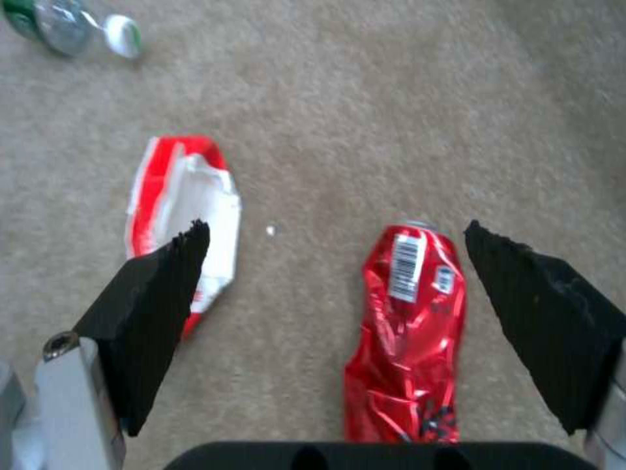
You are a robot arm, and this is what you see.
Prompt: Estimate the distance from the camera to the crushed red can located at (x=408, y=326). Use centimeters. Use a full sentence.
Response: The camera depth at the crushed red can located at (x=408, y=326) is 21 cm.

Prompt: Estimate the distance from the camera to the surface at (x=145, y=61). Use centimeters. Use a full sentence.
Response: The camera depth at the surface at (x=145, y=61) is 37 cm.

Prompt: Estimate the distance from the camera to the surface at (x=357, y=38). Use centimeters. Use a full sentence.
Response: The camera depth at the surface at (x=357, y=38) is 35 cm.

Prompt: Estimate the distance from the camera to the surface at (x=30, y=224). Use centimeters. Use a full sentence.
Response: The camera depth at the surface at (x=30, y=224) is 30 cm.

